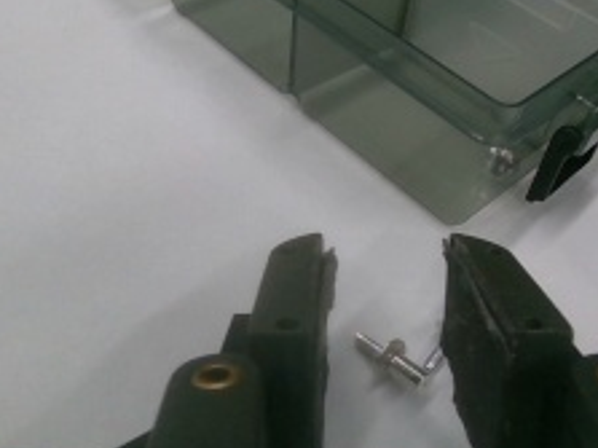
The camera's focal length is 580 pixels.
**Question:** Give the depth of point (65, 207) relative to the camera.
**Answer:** 14.2 cm

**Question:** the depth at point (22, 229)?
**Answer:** 13.7 cm

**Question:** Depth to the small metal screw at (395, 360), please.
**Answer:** 12.0 cm

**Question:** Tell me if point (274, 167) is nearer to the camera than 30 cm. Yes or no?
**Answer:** Yes

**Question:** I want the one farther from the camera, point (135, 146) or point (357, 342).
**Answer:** Point (135, 146)

